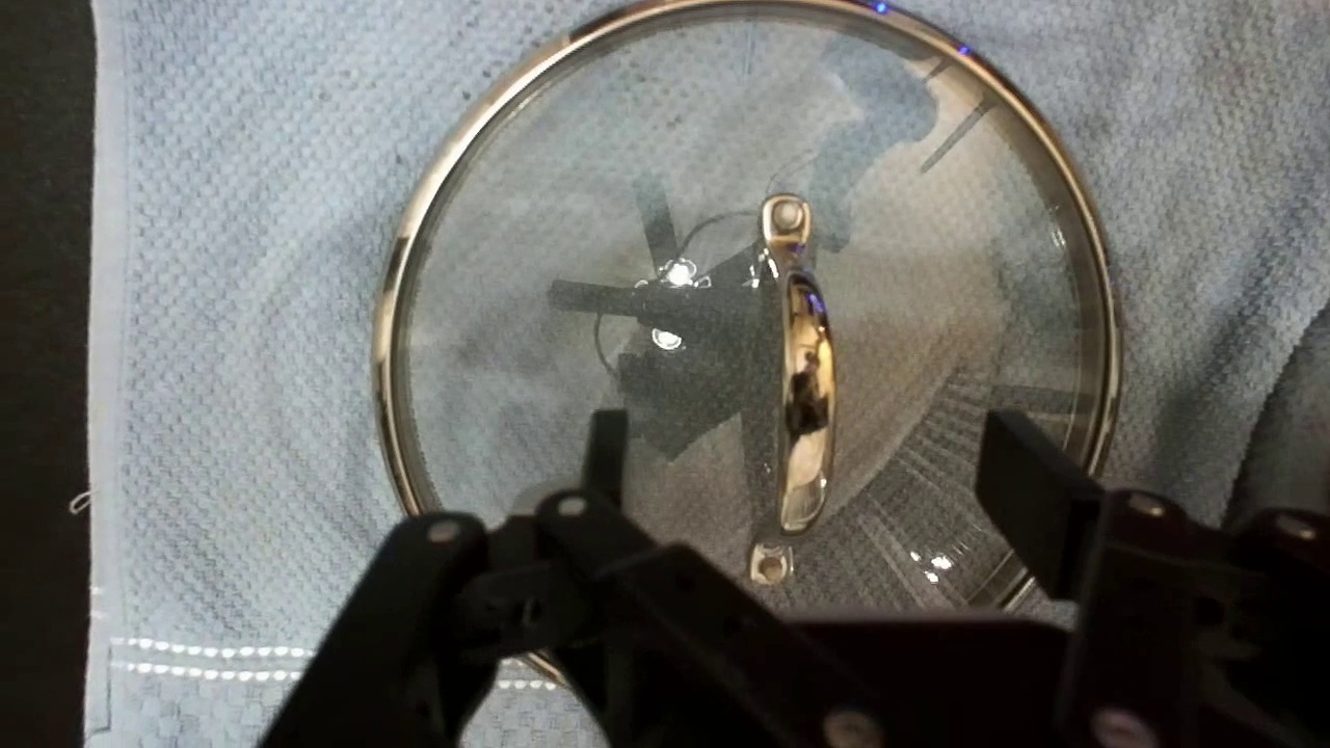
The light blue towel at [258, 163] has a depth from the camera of 24.0 centimeters.
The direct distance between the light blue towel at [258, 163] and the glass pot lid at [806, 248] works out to 17.7 centimeters.
